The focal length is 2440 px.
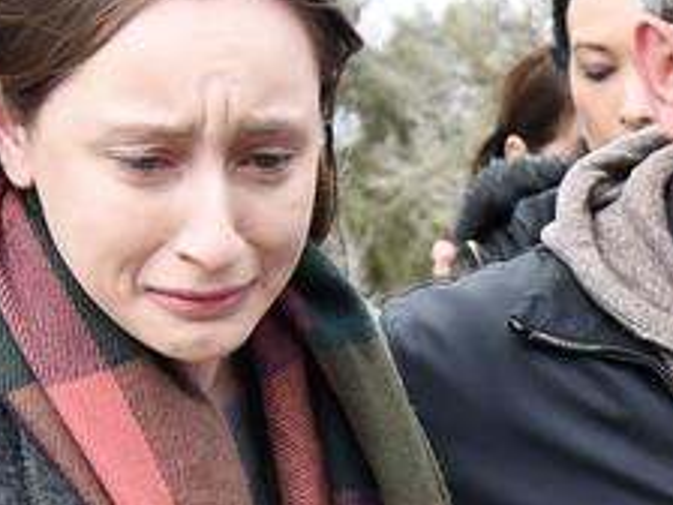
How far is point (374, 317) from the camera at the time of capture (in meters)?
2.17

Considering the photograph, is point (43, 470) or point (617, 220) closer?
point (43, 470)

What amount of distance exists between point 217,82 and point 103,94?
0.09 m

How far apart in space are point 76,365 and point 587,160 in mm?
973

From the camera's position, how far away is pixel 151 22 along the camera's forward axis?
1828 millimetres

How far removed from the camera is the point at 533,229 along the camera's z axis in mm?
3445

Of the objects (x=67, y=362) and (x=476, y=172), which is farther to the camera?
(x=476, y=172)

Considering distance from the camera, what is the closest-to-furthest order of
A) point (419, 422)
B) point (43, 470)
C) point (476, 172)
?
point (43, 470) → point (419, 422) → point (476, 172)

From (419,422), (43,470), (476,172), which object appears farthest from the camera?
(476,172)

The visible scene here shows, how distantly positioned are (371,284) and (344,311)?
82.1 ft

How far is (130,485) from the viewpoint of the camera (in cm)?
181

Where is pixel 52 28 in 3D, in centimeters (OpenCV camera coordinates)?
(-21, -17, 186)

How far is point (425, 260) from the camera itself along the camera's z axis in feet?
88.5

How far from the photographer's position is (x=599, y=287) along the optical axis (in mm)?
2445

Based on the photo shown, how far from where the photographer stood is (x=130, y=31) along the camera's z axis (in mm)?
1828

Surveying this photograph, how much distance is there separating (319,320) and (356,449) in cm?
12

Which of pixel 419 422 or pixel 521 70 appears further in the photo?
pixel 521 70

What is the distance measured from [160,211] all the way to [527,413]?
2.32 ft

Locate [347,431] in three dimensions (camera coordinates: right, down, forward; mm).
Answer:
(9, 151, 2073)

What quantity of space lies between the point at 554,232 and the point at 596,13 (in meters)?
1.52

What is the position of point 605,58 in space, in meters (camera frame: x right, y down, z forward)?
(0.44, -0.32, 3.99)

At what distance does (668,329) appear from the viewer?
238 centimetres

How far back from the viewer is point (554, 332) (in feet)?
8.04
